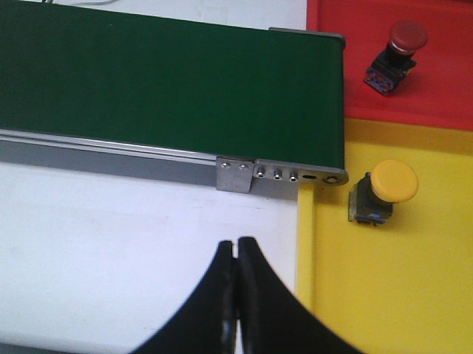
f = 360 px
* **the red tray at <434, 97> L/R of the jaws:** right
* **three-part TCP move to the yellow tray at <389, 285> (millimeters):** right 137, down 145, forward 177
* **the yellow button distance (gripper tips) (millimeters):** 222
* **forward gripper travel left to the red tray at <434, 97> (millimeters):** 334
